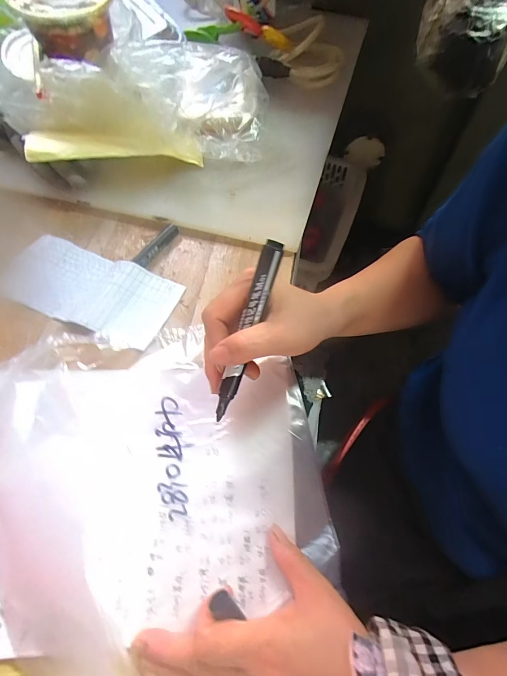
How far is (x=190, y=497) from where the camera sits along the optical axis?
27.7 cm

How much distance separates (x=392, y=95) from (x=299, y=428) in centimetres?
98.5

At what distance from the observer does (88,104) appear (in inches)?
16.95

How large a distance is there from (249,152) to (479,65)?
27.0 centimetres

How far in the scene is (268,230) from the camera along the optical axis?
1.348 feet

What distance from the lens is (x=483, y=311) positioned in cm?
22.1

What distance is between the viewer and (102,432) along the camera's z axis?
30.2cm

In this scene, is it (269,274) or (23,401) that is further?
(23,401)

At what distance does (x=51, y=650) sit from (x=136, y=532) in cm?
8.2

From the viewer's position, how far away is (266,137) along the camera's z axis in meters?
0.47

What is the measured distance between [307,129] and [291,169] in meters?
0.10

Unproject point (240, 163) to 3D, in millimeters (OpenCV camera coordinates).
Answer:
(-14, -233, 461)

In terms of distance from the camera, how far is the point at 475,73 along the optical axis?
1.053ft

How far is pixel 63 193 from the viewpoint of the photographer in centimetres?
45.1

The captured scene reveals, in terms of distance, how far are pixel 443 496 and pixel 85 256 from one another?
19.63 inches

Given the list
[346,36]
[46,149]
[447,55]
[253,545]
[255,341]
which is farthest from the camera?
[346,36]

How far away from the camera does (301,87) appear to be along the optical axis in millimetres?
536

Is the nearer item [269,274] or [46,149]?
[269,274]

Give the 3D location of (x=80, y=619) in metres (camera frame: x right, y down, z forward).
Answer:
(-0.119, 0.199, 0.245)

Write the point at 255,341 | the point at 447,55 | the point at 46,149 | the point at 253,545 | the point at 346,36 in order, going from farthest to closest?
the point at 346,36
the point at 46,149
the point at 447,55
the point at 253,545
the point at 255,341

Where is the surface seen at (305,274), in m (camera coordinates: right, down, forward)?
(0.123, -0.143, 0.756)

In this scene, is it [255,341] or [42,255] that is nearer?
[255,341]

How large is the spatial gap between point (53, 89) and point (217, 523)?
49.1cm
